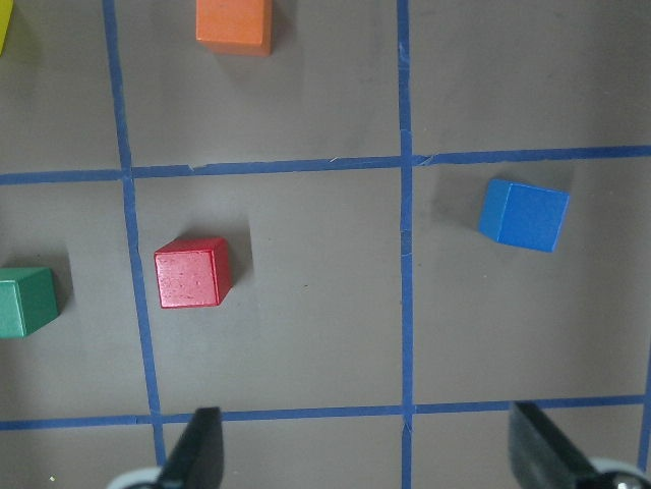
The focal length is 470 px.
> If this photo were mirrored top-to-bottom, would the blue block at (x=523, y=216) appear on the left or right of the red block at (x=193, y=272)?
Right.
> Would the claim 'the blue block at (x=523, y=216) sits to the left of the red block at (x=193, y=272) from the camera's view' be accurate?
No.
